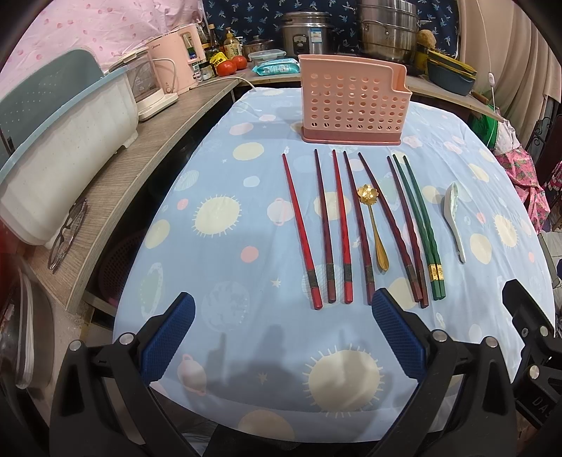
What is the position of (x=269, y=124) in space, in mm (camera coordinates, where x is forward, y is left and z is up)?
(394, 24, 204)

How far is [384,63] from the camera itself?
0.261 m

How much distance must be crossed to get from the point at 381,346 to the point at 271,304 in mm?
113

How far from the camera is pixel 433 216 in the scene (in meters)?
0.237

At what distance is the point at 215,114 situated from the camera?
52.6 cm

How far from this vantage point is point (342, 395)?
0.139 metres

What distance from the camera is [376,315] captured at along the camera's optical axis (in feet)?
0.339

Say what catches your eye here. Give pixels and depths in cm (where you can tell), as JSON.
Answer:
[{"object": "blue planet-print cloth", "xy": [218, 246], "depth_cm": 24.4}, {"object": "gold flower spoon", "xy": [374, 229], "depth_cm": 23.6}, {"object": "pink kettle", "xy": [179, 58], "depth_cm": 48.6}, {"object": "white tub", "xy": [60, 165]}, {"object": "pink perforated utensil holder", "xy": [351, 105], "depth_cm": 28.4}, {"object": "wooden counter", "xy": [116, 197], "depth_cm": 25.8}]

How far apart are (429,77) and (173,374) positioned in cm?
118.6

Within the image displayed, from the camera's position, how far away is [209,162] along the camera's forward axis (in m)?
0.346

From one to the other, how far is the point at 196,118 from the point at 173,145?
0.103 m

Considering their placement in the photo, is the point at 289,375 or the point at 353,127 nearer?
the point at 289,375

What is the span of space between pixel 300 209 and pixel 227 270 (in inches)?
4.46

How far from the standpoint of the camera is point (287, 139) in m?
0.359

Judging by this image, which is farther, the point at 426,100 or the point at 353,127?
the point at 426,100

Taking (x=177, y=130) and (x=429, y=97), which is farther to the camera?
(x=429, y=97)

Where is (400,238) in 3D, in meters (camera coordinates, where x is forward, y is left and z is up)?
(0.219, -0.136, -0.011)

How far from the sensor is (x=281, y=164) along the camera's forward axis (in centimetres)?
32.0
